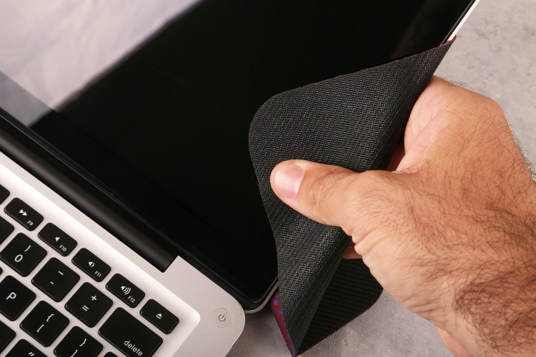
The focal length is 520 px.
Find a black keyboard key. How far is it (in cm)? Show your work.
Position in the image: (44, 324)
Opposite edges: (20, 323), (68, 324)
Size in pixels = √((68 - 20)² + (324 - 323)²) = 48 px
Actual size ≈ 2.1 cm
Depth = focal length × actual size / size in pixels = 520 × 2.1 / 48 = 22.8 cm
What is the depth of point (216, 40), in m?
0.275
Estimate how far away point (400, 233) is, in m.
0.223
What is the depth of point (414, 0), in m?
0.283
